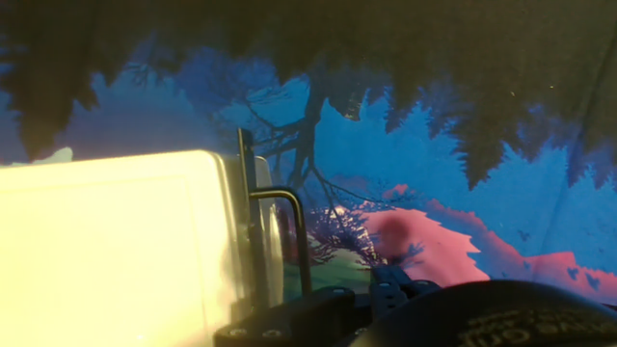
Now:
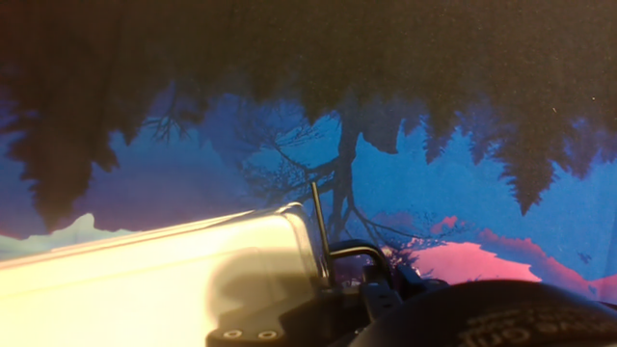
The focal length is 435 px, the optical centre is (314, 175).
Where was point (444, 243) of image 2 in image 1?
[393, 208]
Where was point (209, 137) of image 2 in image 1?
[184, 87]
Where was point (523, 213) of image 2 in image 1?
[471, 188]
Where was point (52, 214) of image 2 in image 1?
[34, 144]
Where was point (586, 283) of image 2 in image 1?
[521, 259]
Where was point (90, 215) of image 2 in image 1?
[69, 149]
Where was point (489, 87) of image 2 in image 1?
[453, 66]
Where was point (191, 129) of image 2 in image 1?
[167, 78]
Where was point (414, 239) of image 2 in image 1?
[366, 202]
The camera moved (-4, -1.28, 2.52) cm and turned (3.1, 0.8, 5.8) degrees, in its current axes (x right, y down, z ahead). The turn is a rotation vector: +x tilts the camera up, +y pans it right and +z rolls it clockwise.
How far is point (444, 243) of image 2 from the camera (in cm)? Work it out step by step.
Match in image 1: (393, 208)
Lens distortion: small
Corrected for the turn = (393, 208) rotated by (-3.1, -0.8, -5.8) degrees = (391, 224)
Parallax in x = 391 - 444 = -53 px
Pixels from centre = 391 - 314 = 77 px
Depth = (focal length * move right - pixels from centre * move ahead) / parallax = (435 * (-4) - 77 * 2.52) / (-53) = (-1740 - 194.04) / (-53) = -1934.04 / (-53) = 36.5 cm
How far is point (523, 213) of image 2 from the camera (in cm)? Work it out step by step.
Match in image 1: (471, 188)
Lens distortion: small
Corrected for the turn = (471, 188) rotated by (-3.1, -0.8, -5.8) degrees = (466, 196)
Parallax in x = 466 - 523 = -57 px
Pixels from centre = 466 - 314 = 152 px
Depth = (focal length * move right - pixels from centre * move ahead) / parallax = (435 * (-4) - 152 * 2.52) / (-57) = (-1740 - 383.04) / (-57) = -2123.04 / (-57) = 37.2 cm
